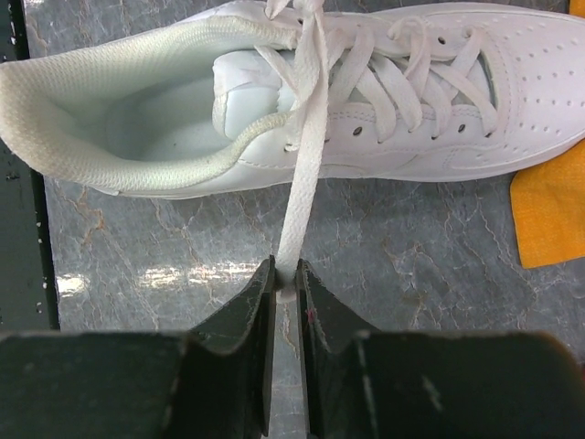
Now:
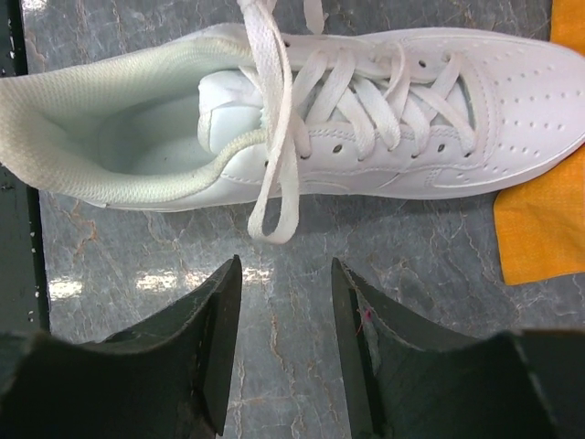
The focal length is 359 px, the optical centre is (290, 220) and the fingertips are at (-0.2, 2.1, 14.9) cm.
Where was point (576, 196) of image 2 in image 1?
out of view
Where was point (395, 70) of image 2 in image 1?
[415, 48]
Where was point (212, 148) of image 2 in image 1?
[227, 133]
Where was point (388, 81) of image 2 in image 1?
[407, 60]
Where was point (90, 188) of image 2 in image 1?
[102, 176]
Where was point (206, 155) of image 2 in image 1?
[217, 140]
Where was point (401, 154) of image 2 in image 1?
[421, 135]
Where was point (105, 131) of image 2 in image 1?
[113, 116]
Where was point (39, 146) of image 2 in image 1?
[49, 133]
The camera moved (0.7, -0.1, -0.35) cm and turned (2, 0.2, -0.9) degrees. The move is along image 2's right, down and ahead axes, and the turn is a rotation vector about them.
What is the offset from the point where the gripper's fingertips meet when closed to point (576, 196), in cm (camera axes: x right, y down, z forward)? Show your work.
Same point in image 1: out of view, so can't triangulate
Depth ~ 18.9 cm
Right of the camera ~ 15.3 cm
Down from the camera ~ -1.3 cm
From the fingertips = (right, down, depth) - fingertips = (15.3, -1.3, 18.9) - (-0.2, 2.1, 14.9) = (15.5, -3.4, 4.0) cm
Between the fingers? no
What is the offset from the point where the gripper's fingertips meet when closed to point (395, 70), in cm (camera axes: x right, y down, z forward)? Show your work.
Same point in image 1: (415, 48)
Lens distortion: small
Corrected for the turn = (415, 48) rotated by (-2, -0.2, 0.9) degrees = (414, 65)
Parallax in x = 414 - 395 = 19 px
Pixels from centre = 414 - 290 = 124 px
Depth = (focal length * move right - pixels from centre * move ahead) / parallax = (359 * 0.7 - 124 * (-0.35)) / 19 = (251.3 - (-43.4)) / 19 = 294.7 / 19 = 15.5 cm
Right of the camera = (x - centre x) * depth / focal length = (395 - 290) * 15.5 / 359 = 4.5 cm
Down from the camera = (y - centre y) * depth / focal length = (70 - 220) * 15.5 / 359 = -6.5 cm
From the fingertips = (right, down, depth) - fingertips = (4.5, -6.5, 15.5) - (-0.2, 2.1, 14.9) = (4.7, -8.6, 0.6) cm
Between the fingers? no
